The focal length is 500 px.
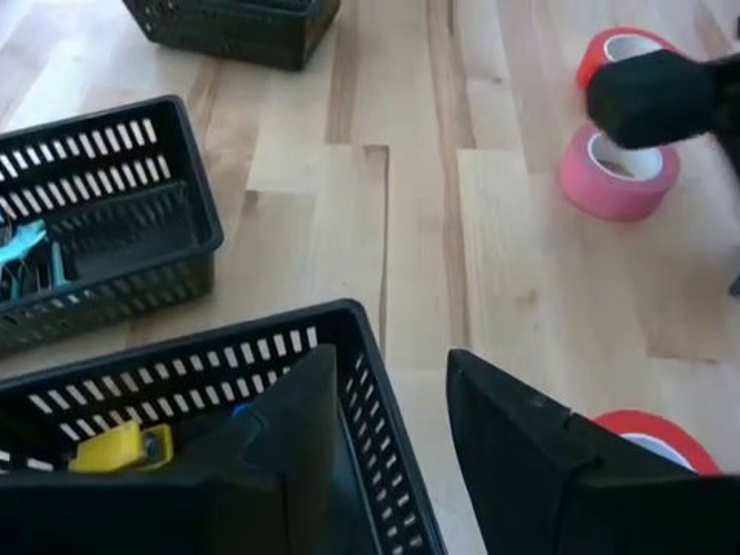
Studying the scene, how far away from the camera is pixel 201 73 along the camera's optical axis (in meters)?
0.365

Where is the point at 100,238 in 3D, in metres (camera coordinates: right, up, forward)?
(-0.154, 0.023, 0.278)

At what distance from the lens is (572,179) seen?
302mm

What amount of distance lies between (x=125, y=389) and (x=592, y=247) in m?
0.252

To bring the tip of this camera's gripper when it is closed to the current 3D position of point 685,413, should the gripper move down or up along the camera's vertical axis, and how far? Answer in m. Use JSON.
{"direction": "down", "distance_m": 0.044}

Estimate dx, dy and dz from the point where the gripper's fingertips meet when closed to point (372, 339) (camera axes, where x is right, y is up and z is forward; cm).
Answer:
(-0.4, -0.4, 8.6)

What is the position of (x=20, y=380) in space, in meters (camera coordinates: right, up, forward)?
(-0.131, -0.038, 0.179)

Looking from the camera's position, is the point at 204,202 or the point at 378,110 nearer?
the point at 204,202

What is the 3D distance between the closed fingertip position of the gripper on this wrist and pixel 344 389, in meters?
0.118

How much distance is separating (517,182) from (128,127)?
230mm

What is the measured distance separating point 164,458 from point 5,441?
59 mm

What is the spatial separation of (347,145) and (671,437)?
23.8cm

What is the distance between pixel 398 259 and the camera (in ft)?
0.920

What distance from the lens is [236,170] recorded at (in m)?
0.313

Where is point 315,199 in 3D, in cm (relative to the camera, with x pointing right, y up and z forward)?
(-3.4, 4.7, 30.2)

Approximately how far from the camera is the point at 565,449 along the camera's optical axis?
64 mm

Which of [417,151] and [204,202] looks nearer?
[204,202]

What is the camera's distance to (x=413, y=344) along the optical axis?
252 mm

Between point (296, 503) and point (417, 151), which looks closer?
point (296, 503)

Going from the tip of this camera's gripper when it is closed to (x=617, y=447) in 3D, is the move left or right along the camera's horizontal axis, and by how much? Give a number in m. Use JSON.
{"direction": "right", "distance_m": 0.027}

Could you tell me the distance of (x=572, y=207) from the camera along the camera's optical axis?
305 mm

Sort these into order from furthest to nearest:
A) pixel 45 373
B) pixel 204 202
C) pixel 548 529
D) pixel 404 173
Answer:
pixel 404 173, pixel 204 202, pixel 45 373, pixel 548 529

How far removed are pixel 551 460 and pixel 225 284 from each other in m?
0.229

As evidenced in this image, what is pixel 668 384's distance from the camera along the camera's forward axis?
24.5 centimetres

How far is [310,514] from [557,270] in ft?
0.773

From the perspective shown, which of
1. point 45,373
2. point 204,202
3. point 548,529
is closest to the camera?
point 548,529

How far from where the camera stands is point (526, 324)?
260 mm
